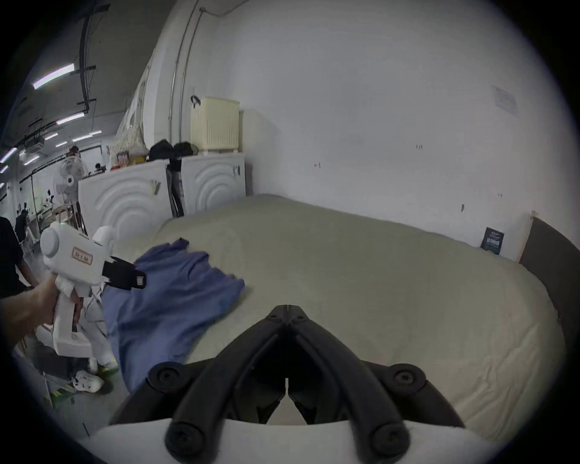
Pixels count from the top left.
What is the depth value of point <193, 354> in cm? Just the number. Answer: 21.0
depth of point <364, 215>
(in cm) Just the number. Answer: 101.5
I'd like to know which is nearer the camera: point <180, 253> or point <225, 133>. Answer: point <180, 253>
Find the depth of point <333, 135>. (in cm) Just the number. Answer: 96.0
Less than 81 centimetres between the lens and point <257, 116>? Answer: No.
